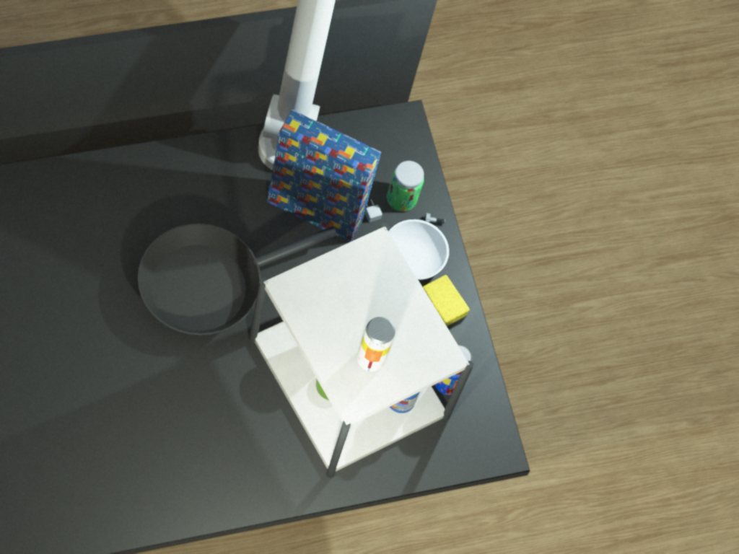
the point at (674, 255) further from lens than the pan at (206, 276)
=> yes
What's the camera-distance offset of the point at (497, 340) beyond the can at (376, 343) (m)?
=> The additional distance from the camera to the point at (497, 340), beyond the can at (376, 343), is 1.4 meters.
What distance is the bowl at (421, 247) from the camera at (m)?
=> The estimated depth of the bowl at (421, 247) from the camera is 4.0 meters.
